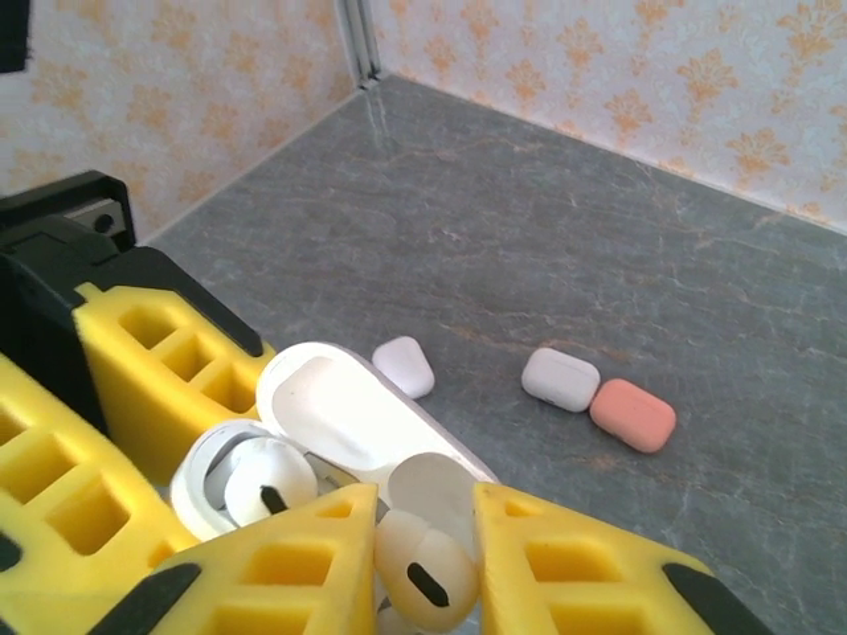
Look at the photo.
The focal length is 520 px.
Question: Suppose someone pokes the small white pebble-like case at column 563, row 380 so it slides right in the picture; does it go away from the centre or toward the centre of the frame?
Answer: away from the centre

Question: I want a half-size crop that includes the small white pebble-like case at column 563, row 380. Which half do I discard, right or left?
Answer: left

